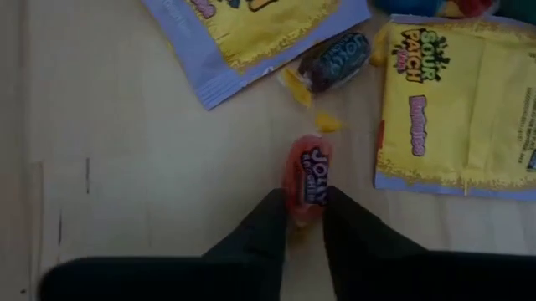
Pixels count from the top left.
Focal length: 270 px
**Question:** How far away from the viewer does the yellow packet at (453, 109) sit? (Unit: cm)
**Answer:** 10.9 centimeters

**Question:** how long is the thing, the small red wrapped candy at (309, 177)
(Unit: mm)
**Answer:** 34 millimeters

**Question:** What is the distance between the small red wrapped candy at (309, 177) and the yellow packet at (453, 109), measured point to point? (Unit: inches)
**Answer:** 2.6 inches

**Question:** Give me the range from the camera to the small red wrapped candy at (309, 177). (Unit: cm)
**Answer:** 9.5 centimeters

